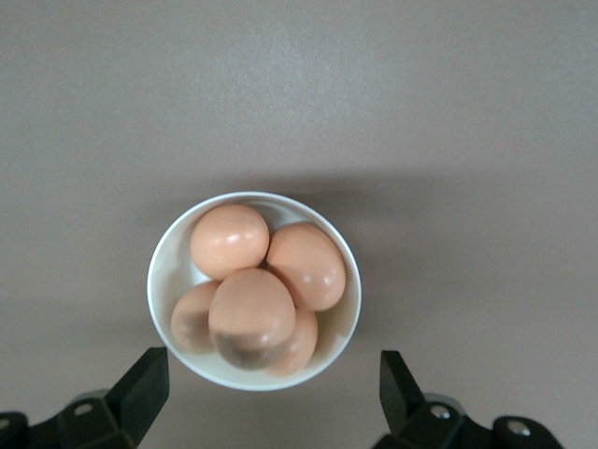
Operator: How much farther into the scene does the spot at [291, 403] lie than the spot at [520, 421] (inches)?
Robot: About 7.0 inches.
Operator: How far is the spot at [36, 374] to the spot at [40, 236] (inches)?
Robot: About 4.3 inches.
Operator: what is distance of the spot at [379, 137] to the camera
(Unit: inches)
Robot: About 8.9 inches.
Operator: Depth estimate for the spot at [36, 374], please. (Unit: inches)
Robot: About 10.6 inches.
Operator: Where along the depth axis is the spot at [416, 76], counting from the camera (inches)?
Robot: About 8.5 inches.
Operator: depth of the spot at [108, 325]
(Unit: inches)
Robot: About 10.2 inches.
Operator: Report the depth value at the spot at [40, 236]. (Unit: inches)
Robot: About 9.6 inches.
